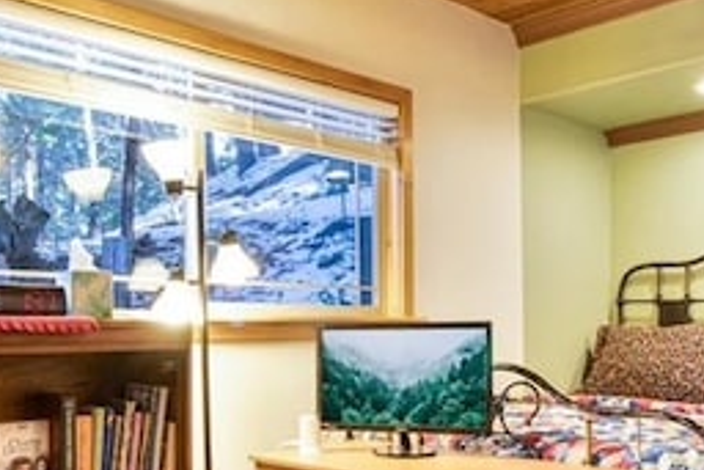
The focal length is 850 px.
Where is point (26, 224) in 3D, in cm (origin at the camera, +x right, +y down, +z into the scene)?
(-95, -2, 246)

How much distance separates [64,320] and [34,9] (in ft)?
3.20

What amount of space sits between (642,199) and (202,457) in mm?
3068

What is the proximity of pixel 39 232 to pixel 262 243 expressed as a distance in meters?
0.87

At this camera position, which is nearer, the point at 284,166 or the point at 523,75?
the point at 284,166

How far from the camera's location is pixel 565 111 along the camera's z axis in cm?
441

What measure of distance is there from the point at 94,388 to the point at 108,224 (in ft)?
1.77

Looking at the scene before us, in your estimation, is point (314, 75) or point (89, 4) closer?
point (89, 4)

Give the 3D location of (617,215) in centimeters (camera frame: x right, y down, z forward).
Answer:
(148, -9, 483)

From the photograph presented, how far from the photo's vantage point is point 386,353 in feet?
8.38

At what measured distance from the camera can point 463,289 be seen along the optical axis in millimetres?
3769

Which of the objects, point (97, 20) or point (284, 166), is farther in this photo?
point (284, 166)

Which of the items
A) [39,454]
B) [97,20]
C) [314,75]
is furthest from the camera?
[314,75]

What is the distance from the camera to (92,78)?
2610 mm

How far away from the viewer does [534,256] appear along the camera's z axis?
4.26 metres

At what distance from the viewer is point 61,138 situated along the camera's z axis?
258cm

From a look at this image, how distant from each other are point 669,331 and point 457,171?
1390mm

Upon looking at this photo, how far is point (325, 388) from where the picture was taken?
2.62m

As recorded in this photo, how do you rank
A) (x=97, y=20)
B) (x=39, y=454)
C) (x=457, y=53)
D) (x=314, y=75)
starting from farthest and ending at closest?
(x=457, y=53), (x=314, y=75), (x=97, y=20), (x=39, y=454)

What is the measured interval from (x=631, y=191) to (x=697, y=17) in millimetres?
1352

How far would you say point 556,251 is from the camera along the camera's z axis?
442 centimetres

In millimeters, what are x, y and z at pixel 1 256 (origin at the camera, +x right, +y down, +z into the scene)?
(-998, 70, 2391)

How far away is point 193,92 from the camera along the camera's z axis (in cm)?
288
